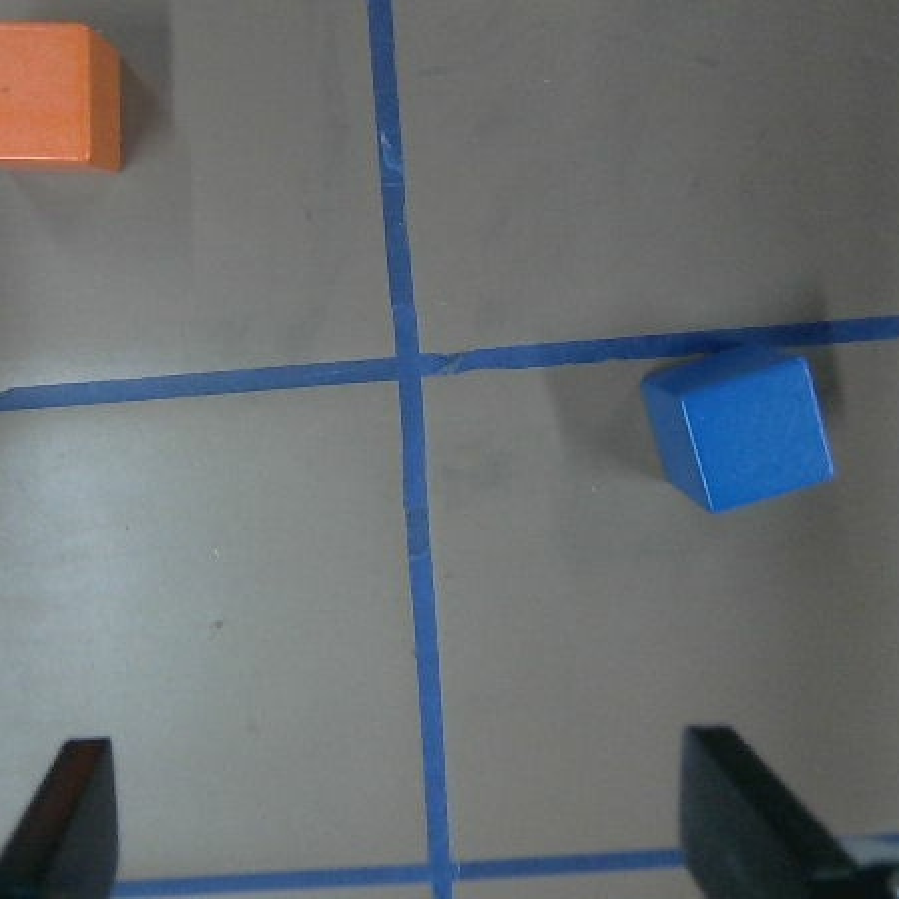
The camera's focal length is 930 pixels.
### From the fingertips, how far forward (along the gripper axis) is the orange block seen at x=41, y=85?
Moving straight along its axis, the tool tip reaches the level of the orange block seen at x=41, y=85 after 190 millimeters.

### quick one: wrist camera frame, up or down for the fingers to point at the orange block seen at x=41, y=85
In this camera frame, the fingers aim at the orange block seen at x=41, y=85 once they move up.

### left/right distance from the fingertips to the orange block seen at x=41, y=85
To line the gripper up with the orange block seen at x=41, y=85, it needs to move 115 millimeters left.

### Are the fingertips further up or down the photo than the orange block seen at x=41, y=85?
The fingertips are further down in the photo.

